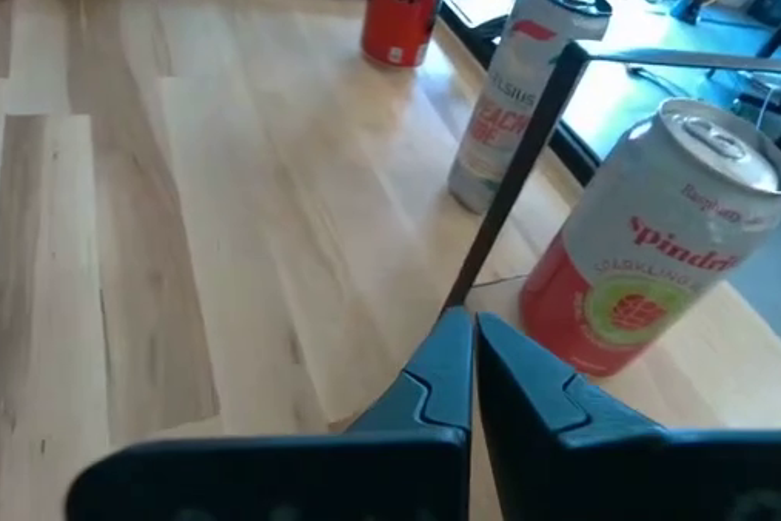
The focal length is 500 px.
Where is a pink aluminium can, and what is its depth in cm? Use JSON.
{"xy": [678, 211], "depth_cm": 17.2}
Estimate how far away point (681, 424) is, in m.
0.24
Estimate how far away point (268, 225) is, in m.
0.31
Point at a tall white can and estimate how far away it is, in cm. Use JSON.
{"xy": [561, 13], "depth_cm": 27.4}
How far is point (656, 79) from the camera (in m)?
3.07
